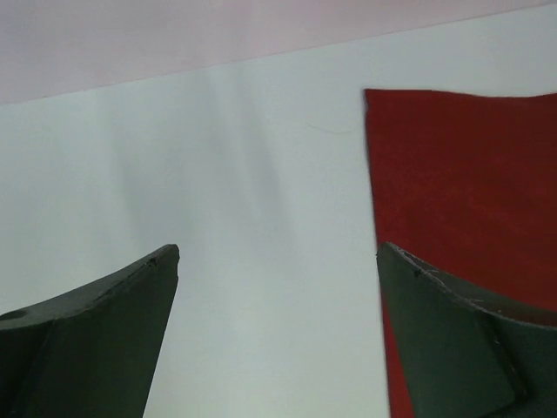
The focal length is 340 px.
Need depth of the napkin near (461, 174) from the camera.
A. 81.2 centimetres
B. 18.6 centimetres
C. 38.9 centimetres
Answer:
C.
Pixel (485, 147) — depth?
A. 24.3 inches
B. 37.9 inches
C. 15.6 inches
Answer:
C.
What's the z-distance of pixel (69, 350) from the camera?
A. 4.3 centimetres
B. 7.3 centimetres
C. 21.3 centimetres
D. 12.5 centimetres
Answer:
B.
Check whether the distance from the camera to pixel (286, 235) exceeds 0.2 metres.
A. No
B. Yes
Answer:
B.
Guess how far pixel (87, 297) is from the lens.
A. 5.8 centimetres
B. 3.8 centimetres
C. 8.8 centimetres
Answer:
C.
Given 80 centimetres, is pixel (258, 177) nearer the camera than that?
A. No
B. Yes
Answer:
B.
